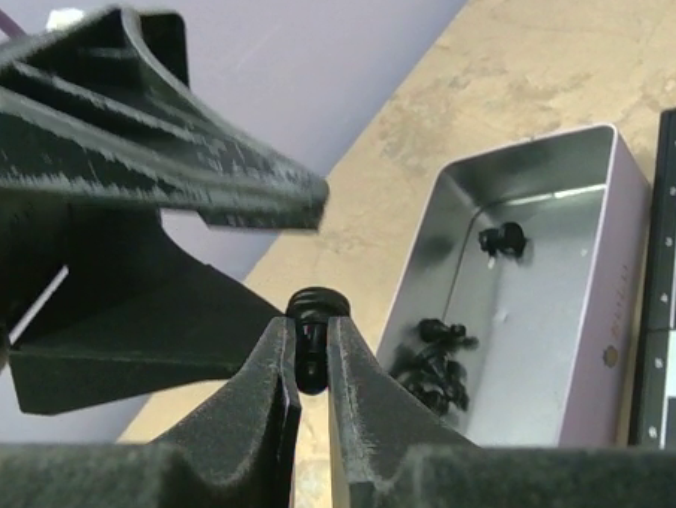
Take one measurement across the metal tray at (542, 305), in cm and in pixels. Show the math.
Real span ≈ 12.7 cm
Edges: (406, 267), (634, 296)
Apparent span = √((634 - 406)² + (296 - 267)²) = 230 px
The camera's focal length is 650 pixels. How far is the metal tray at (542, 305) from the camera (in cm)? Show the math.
Distance from the camera = focal length · real span / apparent span = 650 · 12.7 / 230 = 35.9 cm
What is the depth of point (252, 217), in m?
0.137
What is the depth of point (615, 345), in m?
0.291
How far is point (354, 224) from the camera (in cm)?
53.1
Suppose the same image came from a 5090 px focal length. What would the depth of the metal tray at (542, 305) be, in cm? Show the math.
Distance from the camera = focal length · real span / apparent span = 5090 · 12.7 / 230 = 281.1 cm
